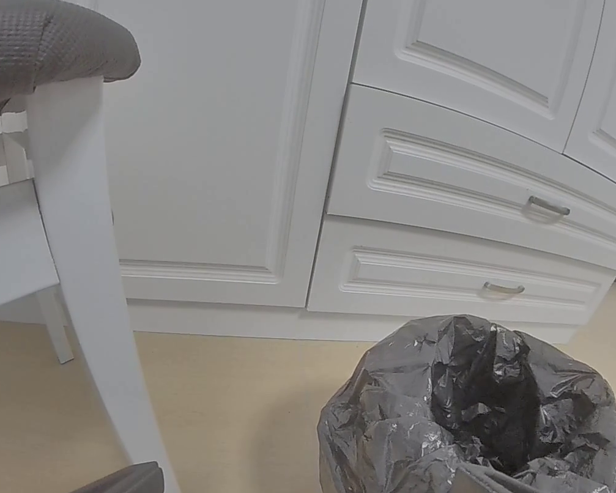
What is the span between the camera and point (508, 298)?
0.61 m

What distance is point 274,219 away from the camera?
475mm

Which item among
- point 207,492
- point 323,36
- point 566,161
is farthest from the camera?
point 566,161

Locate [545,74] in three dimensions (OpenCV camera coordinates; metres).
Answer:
(0.368, -0.289, 0.413)

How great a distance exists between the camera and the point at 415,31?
380mm

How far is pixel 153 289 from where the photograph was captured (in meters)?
0.50

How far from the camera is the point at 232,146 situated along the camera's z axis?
42.2 cm

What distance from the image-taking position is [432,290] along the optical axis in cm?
57.7

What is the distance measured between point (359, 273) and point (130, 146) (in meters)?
0.40

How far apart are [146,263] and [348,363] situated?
1.315ft

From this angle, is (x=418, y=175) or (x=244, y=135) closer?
(x=244, y=135)

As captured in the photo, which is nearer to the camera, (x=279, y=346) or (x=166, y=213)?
(x=166, y=213)

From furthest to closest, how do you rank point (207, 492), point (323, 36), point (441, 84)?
point (441, 84) → point (323, 36) → point (207, 492)

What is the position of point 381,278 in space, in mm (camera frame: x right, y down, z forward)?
(128, 54, 548)

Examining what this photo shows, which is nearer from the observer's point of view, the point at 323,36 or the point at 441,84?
the point at 323,36

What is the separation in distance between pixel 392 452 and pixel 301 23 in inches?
17.98

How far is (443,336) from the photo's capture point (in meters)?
0.28

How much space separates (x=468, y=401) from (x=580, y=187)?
1.556 feet

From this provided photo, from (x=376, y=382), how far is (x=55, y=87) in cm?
24.9

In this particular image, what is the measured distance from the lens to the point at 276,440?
1.302 ft

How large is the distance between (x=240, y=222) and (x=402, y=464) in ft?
1.26

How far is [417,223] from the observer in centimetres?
49.8

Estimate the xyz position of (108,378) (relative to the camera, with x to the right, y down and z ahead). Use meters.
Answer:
(-0.103, 0.063, 0.136)
